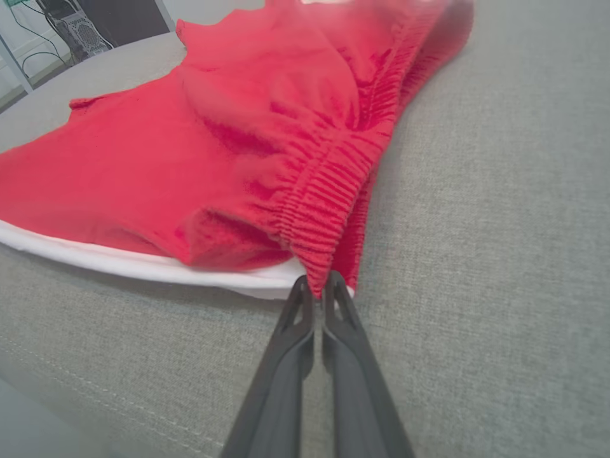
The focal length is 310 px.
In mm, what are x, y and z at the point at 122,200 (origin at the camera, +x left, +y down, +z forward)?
(103, -16, 181)

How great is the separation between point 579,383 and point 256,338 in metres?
0.110

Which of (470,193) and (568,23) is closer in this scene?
(470,193)

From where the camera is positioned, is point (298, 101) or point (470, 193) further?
point (298, 101)

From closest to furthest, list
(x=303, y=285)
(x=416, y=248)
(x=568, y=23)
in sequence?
(x=303, y=285), (x=416, y=248), (x=568, y=23)

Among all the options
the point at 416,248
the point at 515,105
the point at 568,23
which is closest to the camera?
the point at 416,248

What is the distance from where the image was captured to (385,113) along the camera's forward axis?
0.520 ft

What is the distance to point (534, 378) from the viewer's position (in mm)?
89

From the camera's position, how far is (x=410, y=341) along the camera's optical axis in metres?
0.107

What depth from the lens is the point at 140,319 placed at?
0.505 ft

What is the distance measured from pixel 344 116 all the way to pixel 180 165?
101 mm

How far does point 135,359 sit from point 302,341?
0.361ft

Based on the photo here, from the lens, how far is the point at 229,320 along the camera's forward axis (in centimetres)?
13.6

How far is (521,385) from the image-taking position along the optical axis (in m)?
0.089

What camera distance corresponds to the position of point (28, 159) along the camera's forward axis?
24.4 cm

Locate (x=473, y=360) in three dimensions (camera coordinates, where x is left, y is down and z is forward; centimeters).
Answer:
(-5.5, 4.3, 9.7)

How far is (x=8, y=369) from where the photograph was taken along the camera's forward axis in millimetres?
171

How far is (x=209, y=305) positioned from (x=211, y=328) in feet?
0.037

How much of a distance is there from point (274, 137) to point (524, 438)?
0.143 metres

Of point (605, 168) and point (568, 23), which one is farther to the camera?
point (568, 23)

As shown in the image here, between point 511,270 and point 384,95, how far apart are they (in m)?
0.106

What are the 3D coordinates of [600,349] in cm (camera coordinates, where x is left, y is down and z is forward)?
(-8.9, 3.6, 8.7)

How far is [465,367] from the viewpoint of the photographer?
0.097 m
